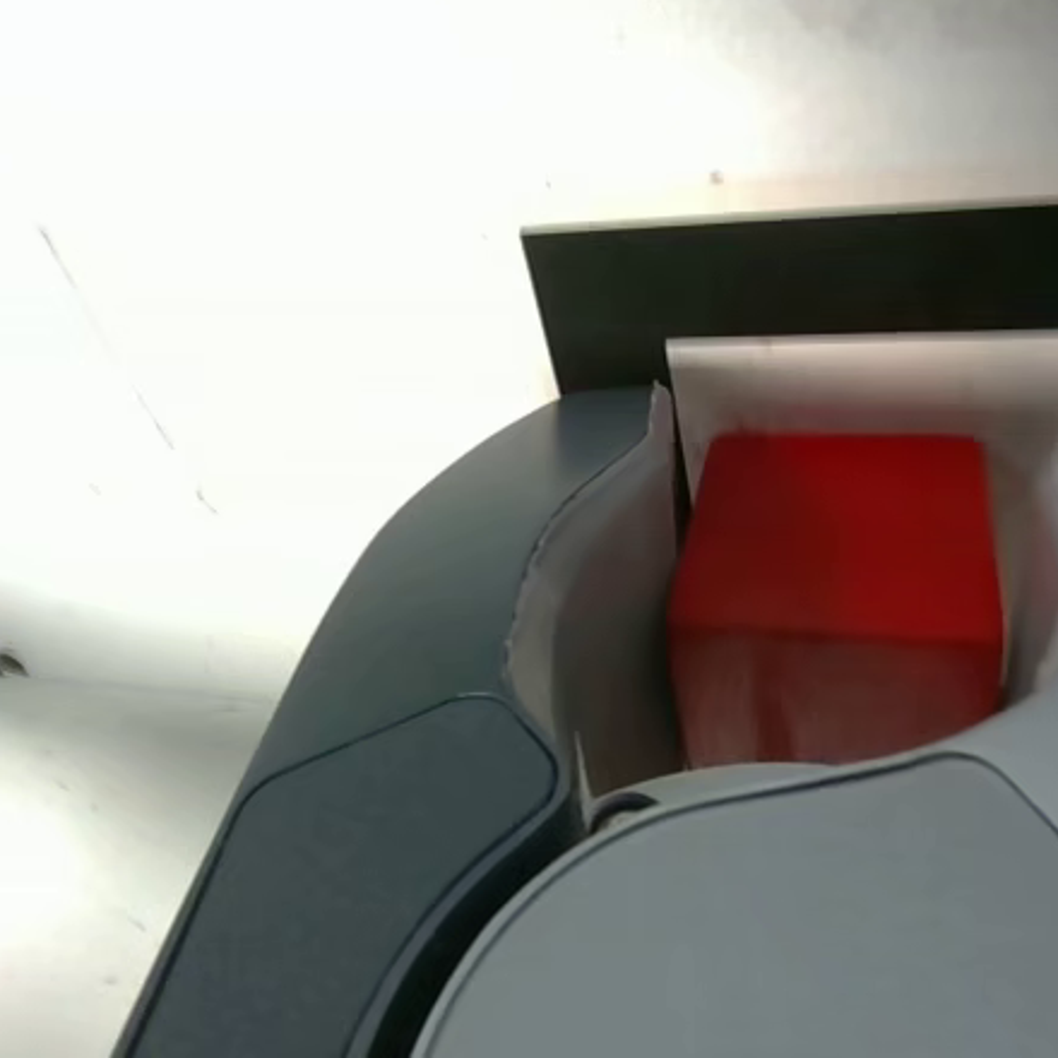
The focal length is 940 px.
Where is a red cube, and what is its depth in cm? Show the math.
Location: (835, 595)
Endpoints: (671, 602), (998, 591)
Size in the image = sqrt((998 - 671)**2 + (602 - 591)**2) = 327 px
Physical size ~ 3.9 cm
Depth = focal length * physical size / size in the image = 940 * 3.9 / 327 = 11.2 cm
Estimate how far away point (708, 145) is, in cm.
11.7
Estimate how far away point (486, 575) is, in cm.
8.7
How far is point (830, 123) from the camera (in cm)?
11.2
